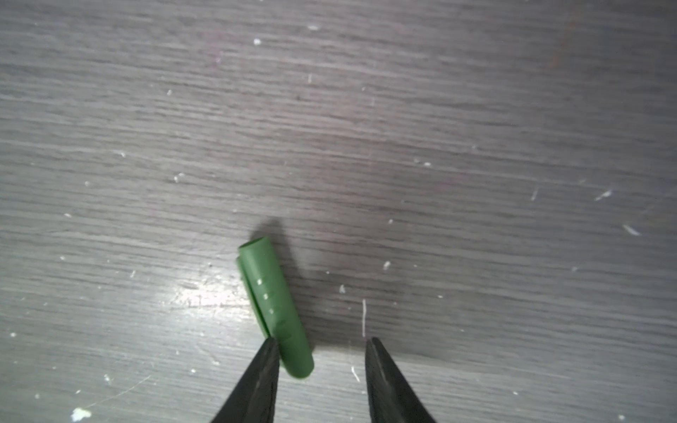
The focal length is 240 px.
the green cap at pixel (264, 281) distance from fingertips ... 3.6 cm
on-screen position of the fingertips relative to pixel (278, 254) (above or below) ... below
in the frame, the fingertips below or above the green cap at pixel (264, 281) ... below
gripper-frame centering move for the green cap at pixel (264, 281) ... left by 2.5 cm, up by 2.4 cm
